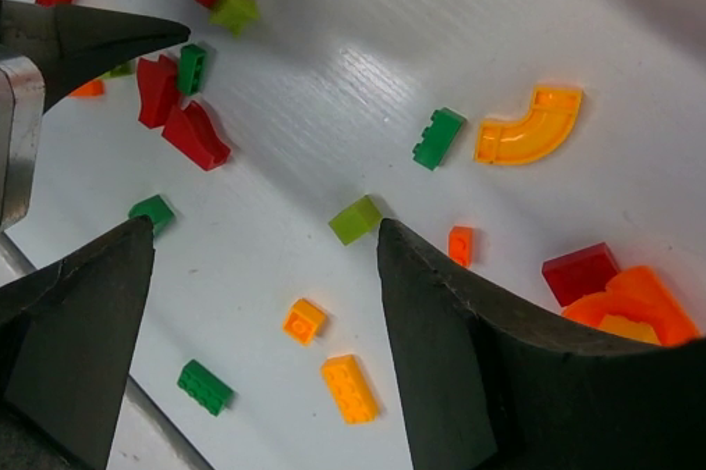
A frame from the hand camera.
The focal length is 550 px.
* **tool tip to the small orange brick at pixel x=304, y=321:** 0.135 m
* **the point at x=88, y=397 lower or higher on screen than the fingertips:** lower
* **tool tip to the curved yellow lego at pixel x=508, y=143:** 0.109 m
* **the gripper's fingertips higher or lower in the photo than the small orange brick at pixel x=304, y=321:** higher
